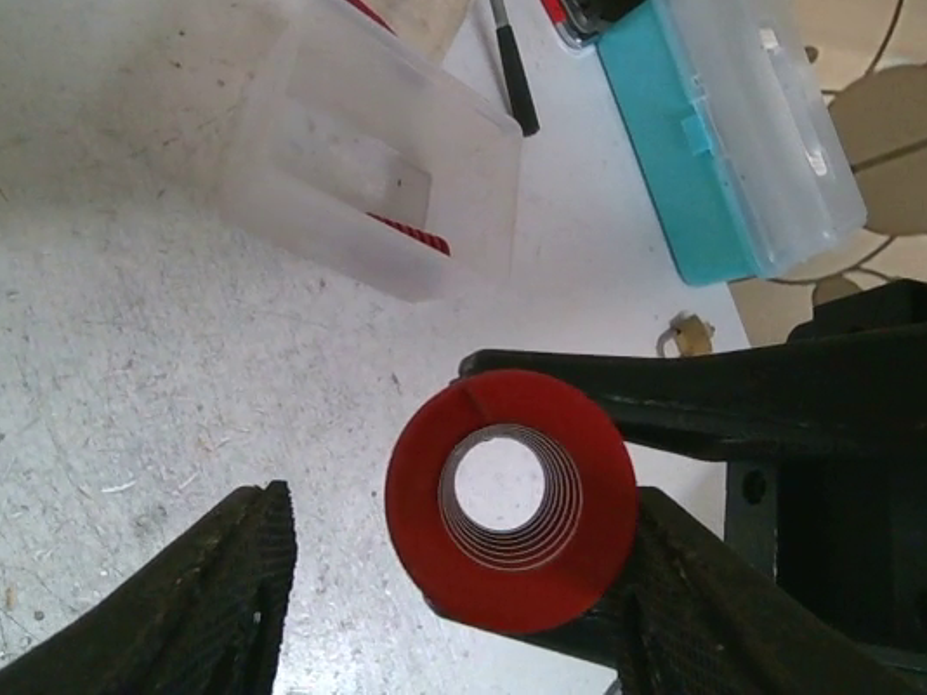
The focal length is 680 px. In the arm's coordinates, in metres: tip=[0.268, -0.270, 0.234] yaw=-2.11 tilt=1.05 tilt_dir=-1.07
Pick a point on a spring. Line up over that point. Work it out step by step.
Spring: at (511, 501)
Where the gripper would land: (456, 524)
Offset right in the image ≈ 0.241 m
Offset up in the image ≈ 0.036 m
Image right, in the arm's axes = (cos(yaw), sin(yaw)) = (cos(-2.11), sin(-2.11)) = (-0.513, -0.858)
Image up, in the arm's axes = (-sin(yaw), cos(yaw)) = (0.858, -0.513)
Move = offset right * image right + offset up * image up = 0.241 * (-0.513, -0.858) + 0.036 * (0.858, -0.513) = (-0.093, -0.225) m
New position = tip + move = (0.268, -0.270) + (-0.093, -0.225) = (0.175, -0.495) m
Length of the move = sqrt((-0.093)^2 + (-0.225)^2) = 0.243 m
Lined up already (within 0.02 m)? 0.243 >= 0.02, so no
